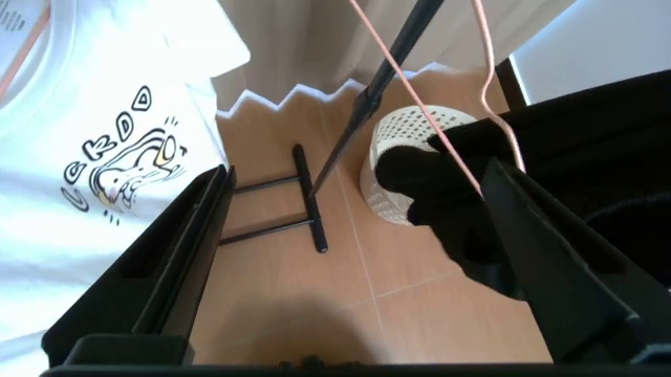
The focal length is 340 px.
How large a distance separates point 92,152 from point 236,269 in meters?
0.903

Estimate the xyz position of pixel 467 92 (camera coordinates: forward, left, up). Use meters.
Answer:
(1.522, -0.597, 0.428)

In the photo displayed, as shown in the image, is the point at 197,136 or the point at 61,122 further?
the point at 197,136

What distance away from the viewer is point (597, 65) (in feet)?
3.715

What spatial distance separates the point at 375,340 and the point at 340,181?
58.9 cm

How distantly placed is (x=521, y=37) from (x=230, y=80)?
3.645 ft

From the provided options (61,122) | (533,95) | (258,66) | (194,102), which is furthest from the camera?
(533,95)

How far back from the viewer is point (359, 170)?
134.7 centimetres

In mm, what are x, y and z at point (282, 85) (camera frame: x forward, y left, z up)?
(1219, 177, 367)

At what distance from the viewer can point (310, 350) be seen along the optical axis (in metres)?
1.165

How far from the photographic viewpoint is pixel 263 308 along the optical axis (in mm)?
1175

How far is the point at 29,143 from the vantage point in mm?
273

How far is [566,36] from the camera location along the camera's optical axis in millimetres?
1207

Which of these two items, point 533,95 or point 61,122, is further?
point 533,95

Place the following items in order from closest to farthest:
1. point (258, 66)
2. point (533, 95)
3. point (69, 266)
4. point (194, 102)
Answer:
point (69, 266), point (194, 102), point (258, 66), point (533, 95)

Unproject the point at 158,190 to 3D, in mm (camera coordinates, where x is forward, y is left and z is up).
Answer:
(606, 307, -2)

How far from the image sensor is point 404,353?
1.214m

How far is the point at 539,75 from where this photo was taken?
1.352 meters

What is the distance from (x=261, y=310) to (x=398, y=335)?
0.495m

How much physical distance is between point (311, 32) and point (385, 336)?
3.416ft

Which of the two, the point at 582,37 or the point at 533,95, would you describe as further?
the point at 533,95

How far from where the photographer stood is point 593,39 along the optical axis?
1125 mm

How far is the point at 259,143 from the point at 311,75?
1.046 feet
